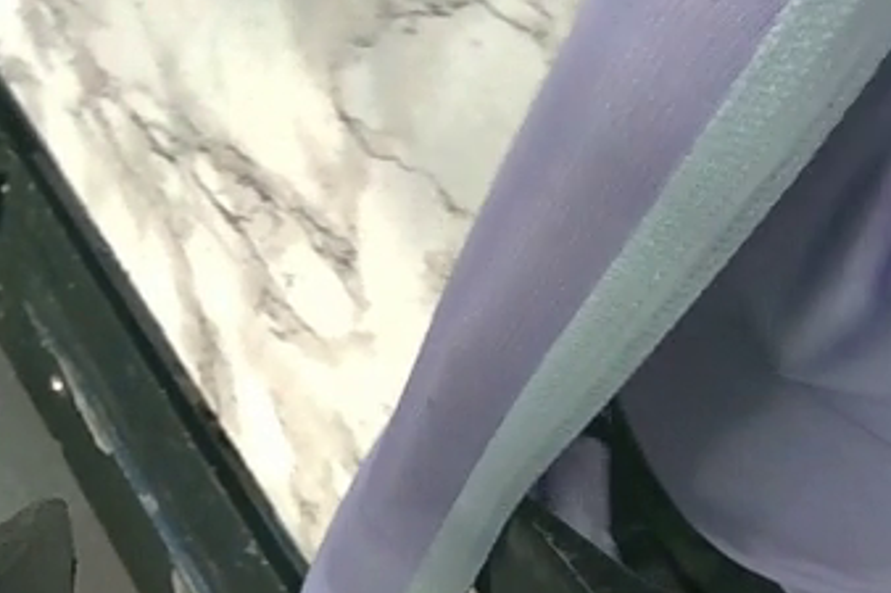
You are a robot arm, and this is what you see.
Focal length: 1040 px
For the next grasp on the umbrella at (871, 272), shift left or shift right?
Right!
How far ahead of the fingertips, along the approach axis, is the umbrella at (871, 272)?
Roughly 3.1 cm ahead of the tips.
